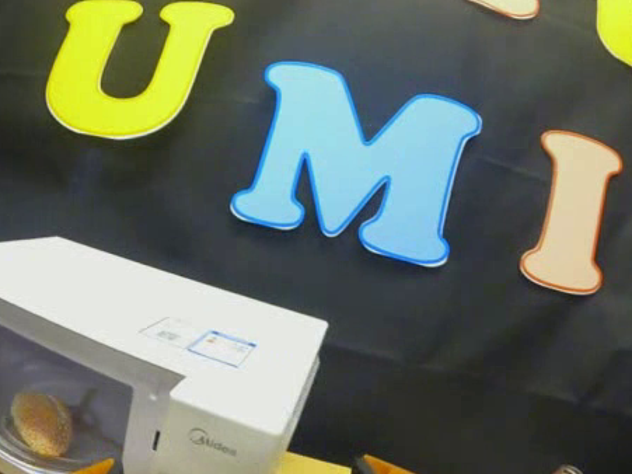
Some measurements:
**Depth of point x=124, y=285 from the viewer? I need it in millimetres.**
The camera is 445mm from point x=124, y=285.

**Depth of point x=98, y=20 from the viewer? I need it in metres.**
That's 0.703m.

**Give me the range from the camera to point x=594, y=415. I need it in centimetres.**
Roughly 61.3cm.

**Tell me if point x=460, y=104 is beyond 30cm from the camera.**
Yes

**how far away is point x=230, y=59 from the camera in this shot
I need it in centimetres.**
70.4cm.

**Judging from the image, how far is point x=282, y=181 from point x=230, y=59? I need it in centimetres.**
Close to 26.4cm.

